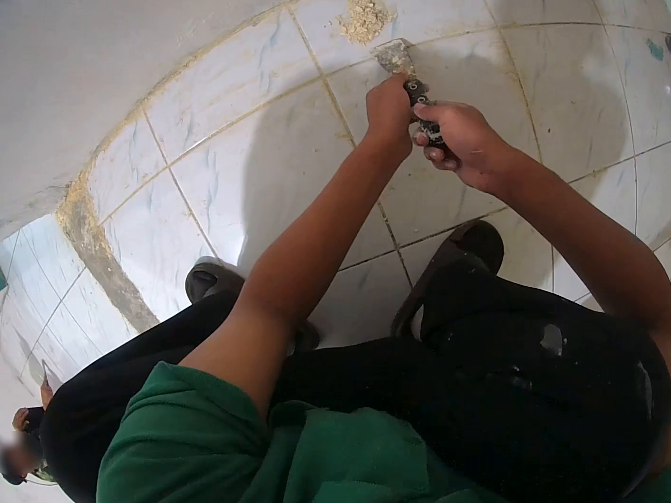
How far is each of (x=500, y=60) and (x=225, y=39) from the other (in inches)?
16.77

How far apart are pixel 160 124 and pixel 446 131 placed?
1.457 ft

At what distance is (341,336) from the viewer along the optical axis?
54.1 cm

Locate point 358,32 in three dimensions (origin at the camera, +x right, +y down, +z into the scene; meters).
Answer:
(0.029, -0.315, 0.332)

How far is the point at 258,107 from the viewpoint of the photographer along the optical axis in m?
0.392

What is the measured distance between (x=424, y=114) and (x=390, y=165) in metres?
0.070

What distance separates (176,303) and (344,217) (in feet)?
1.479

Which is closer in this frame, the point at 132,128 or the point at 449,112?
the point at 449,112

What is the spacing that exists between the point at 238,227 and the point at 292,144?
6.47 inches

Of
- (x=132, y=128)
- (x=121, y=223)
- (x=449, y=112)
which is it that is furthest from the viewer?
(x=121, y=223)

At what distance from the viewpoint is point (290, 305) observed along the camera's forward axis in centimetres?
29.1

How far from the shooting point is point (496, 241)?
438 millimetres

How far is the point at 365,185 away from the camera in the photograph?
0.296m

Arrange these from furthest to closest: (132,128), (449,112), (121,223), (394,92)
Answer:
(121,223) > (132,128) > (394,92) > (449,112)

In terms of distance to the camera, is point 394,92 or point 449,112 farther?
point 394,92

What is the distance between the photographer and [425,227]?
458 millimetres

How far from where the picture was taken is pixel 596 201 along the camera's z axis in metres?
0.404

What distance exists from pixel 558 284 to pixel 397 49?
55.3 cm

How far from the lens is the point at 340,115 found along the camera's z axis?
39.4cm

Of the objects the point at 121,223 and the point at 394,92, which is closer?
the point at 394,92

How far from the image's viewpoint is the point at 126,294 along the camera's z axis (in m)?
0.543

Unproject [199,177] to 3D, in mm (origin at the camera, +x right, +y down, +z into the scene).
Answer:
(-228, -124, 440)

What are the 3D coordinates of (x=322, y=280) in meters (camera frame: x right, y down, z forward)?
(-0.014, 0.032, 0.317)
